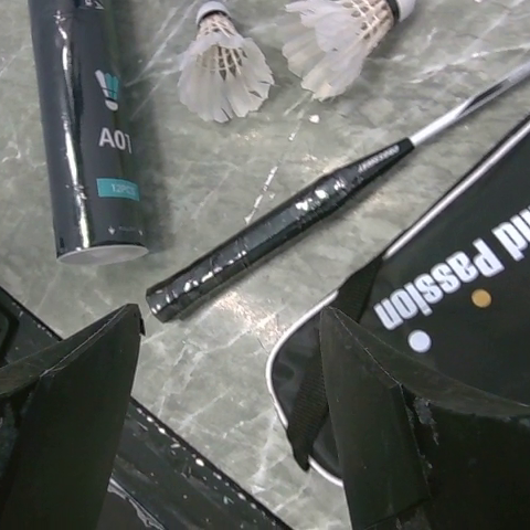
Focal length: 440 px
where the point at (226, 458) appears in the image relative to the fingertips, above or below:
below
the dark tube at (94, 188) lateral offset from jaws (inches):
4 left
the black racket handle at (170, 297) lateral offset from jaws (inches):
2 left
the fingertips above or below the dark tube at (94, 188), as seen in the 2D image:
below
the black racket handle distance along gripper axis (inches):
4
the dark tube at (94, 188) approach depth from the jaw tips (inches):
6
